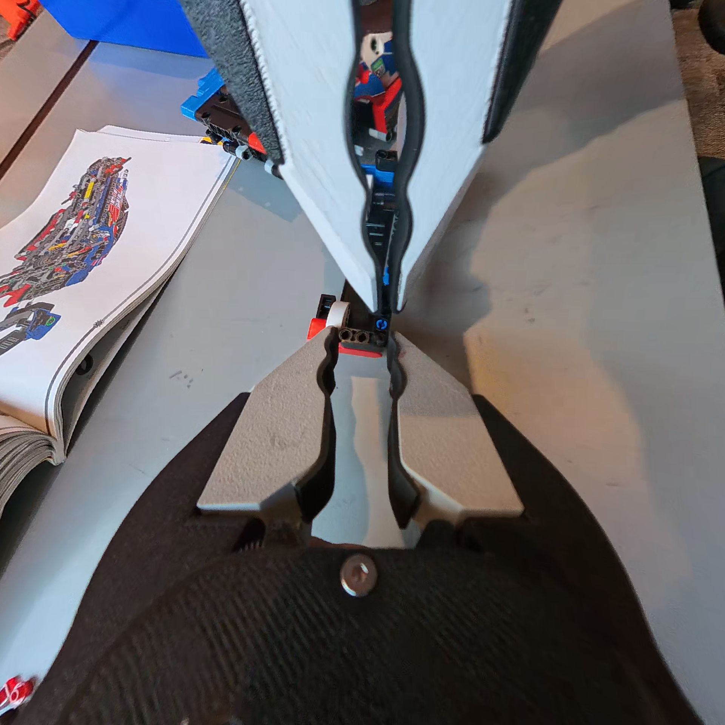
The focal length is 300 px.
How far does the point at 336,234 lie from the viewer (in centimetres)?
10.3

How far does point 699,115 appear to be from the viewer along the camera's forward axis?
3.061 ft

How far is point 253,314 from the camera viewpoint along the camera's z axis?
0.636ft

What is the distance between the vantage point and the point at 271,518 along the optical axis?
6.3 cm

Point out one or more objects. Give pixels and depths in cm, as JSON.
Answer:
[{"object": "grey table", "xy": [569, 353], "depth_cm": 14.9}, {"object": "open instruction booklet", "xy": [98, 255], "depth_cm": 23.1}, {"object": "blue bin", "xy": [129, 23], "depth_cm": 32.1}]

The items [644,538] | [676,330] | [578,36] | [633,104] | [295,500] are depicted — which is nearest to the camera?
[295,500]

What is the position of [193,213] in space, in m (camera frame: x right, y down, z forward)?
(-0.130, -0.116, 0.235)

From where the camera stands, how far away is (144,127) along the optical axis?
0.958 ft

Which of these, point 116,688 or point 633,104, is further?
point 633,104

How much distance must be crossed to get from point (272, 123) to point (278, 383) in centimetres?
7.3

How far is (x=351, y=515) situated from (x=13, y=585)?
0.189 m

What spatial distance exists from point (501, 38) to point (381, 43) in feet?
0.558

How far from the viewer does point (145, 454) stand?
17.5cm

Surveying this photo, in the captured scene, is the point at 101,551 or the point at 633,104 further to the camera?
the point at 633,104

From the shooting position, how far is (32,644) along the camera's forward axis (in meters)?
0.151

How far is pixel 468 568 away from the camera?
0.051 metres

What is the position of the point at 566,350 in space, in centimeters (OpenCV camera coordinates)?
(10.0, -0.6, 15.0)

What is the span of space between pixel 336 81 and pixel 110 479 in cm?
21.8
